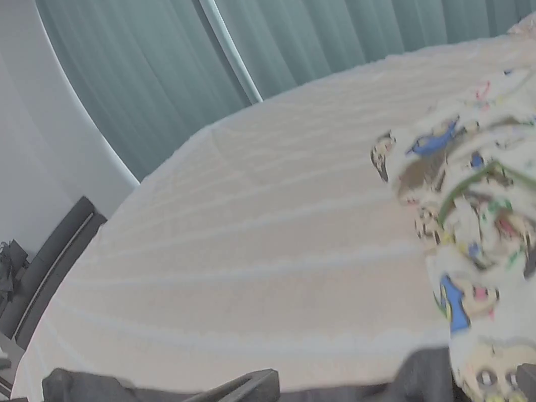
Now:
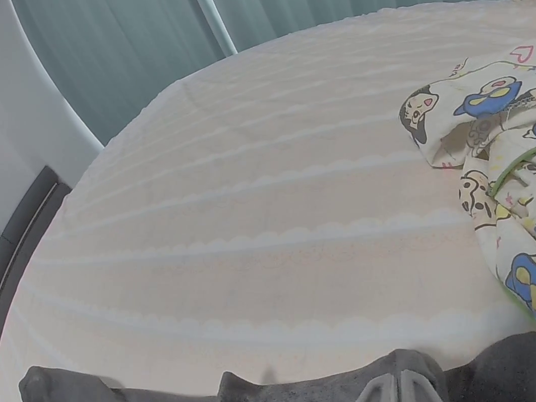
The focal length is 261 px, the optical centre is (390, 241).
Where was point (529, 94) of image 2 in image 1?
[464, 128]
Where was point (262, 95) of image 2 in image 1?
[275, 143]
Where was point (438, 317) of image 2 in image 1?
[381, 333]
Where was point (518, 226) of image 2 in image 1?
[455, 250]
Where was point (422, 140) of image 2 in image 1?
[385, 179]
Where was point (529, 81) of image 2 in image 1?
[467, 116]
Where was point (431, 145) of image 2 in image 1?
[392, 183]
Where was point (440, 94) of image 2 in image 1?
[397, 137]
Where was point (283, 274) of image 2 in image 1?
[268, 296]
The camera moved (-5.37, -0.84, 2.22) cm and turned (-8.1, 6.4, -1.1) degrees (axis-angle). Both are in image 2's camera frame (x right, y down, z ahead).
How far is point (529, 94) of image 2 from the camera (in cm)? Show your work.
In image 1: (464, 128)
Lens distortion: too large to triangulate
Depth by eye ≈ 14.2 cm
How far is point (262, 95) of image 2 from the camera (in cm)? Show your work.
In image 1: (275, 143)
Lens distortion: too large to triangulate
Depth by eye ≈ 41.1 cm
